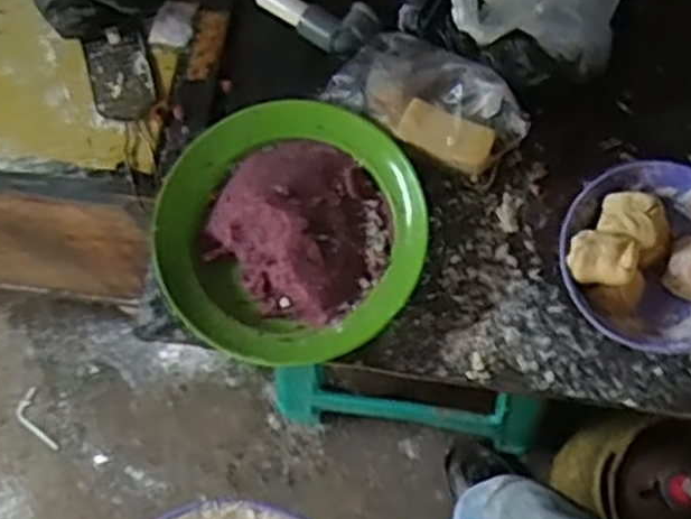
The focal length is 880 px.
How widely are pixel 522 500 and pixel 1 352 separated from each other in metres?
1.001

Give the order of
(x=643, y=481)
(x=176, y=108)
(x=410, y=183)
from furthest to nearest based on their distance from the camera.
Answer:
(x=643, y=481) → (x=176, y=108) → (x=410, y=183)

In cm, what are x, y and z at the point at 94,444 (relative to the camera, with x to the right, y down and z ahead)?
(-40.9, 30.1, 144.0)

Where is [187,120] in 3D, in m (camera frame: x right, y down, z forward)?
(-0.138, -0.121, 0.770)

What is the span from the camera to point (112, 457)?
4.691ft

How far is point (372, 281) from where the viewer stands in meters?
0.689

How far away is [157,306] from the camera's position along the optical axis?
0.720 metres

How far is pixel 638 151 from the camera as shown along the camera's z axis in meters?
0.725

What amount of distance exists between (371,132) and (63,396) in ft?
3.153

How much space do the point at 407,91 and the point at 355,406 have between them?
2.165 ft

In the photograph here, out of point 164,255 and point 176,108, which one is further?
point 176,108

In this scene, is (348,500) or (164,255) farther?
(348,500)

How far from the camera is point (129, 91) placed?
0.790 meters

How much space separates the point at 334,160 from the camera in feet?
2.332

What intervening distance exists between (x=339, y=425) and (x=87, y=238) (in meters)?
0.562

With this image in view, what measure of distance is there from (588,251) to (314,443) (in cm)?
85.1

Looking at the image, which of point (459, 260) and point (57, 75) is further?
point (57, 75)

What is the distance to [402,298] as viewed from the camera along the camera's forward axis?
0.668m

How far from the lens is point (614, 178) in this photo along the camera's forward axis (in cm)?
67.4

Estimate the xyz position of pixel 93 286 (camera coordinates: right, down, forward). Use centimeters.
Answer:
(-36.0, 3.8, 126.2)

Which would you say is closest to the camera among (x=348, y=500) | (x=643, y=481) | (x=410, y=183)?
(x=410, y=183)

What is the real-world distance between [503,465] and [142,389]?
1.958 ft

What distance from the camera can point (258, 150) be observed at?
726 millimetres
